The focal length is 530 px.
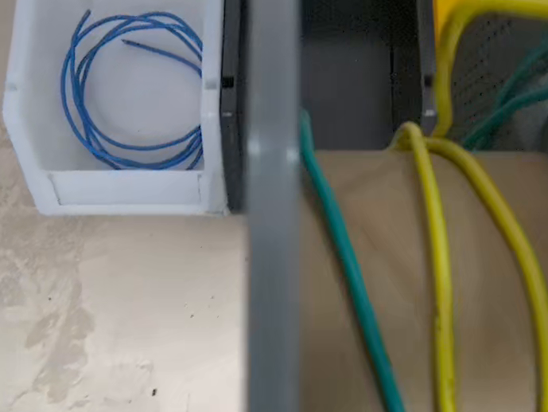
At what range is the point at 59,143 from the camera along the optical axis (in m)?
0.35

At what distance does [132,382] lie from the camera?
341 mm

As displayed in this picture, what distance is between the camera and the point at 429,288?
0.292 feet

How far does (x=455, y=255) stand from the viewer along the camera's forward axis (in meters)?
0.09

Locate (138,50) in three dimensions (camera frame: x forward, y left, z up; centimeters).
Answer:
(39.7, 9.7, 10.2)

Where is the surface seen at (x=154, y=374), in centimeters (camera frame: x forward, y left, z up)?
(34.1, 7.8, -10.3)

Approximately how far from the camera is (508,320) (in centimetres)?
8.7

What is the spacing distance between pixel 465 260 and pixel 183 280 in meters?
0.28

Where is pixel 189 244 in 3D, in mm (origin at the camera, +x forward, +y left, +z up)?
(363, 57, -26)

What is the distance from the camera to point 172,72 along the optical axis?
1.286 feet

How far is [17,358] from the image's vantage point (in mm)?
349

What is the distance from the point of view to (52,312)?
1.166 ft

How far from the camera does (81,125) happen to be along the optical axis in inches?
14.71

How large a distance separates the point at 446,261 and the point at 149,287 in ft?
0.96
